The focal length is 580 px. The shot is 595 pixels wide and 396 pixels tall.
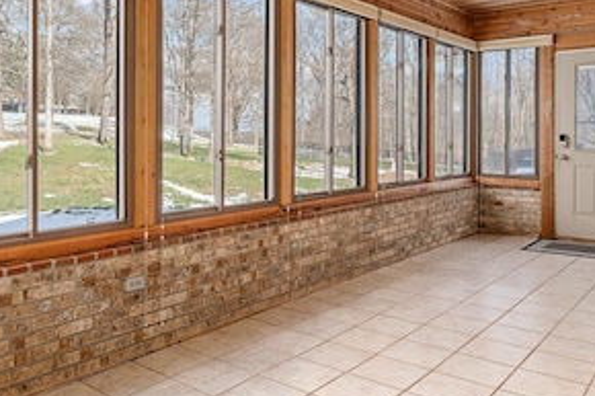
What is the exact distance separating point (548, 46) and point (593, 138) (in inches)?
45.4

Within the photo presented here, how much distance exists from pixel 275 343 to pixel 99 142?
62.1 inches

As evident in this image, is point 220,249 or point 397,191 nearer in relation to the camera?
point 220,249

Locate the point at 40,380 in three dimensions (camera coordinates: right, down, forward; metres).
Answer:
(-1.26, 0.87, 2.86)

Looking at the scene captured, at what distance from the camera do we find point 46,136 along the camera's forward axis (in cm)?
286

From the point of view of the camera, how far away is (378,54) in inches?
213

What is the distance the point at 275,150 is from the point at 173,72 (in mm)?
1081

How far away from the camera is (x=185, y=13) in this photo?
3.58 m

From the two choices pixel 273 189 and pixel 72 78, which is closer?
pixel 72 78

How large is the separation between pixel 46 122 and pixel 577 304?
12.8 feet

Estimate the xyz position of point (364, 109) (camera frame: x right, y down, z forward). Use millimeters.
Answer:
(588, -821, 5303)

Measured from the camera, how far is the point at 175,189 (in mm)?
3598

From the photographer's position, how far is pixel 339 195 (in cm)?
505

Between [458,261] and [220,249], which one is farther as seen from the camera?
[458,261]

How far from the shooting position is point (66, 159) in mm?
2971

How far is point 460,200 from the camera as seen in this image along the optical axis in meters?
6.99

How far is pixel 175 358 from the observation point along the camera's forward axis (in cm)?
334

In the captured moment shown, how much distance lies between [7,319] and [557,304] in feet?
12.3

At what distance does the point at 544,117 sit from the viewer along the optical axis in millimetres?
6994

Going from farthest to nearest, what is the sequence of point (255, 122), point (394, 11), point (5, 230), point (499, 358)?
1. point (394, 11)
2. point (255, 122)
3. point (499, 358)
4. point (5, 230)

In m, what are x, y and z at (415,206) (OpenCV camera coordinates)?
(1.16, 0.05, 6.05)

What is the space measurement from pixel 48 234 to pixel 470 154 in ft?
19.0

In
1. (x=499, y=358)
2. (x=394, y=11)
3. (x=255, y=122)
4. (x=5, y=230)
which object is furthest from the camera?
(x=394, y=11)
